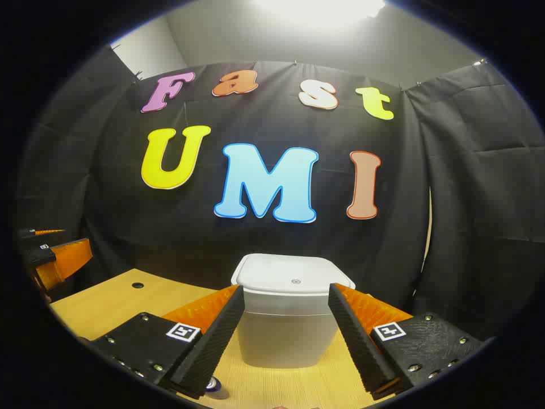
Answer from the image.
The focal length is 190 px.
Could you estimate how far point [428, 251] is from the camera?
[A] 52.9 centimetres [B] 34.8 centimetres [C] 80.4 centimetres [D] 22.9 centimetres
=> A
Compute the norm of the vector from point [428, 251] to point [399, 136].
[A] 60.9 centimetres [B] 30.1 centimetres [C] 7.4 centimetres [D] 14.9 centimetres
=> A
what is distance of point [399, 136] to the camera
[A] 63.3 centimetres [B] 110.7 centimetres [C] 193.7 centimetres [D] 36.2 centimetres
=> A
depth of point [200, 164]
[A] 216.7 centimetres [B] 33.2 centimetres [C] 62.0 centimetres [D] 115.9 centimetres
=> C
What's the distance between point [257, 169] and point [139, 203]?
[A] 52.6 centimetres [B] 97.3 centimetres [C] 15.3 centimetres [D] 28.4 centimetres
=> A
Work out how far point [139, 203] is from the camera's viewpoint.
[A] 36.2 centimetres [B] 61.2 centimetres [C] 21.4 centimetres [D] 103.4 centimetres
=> B
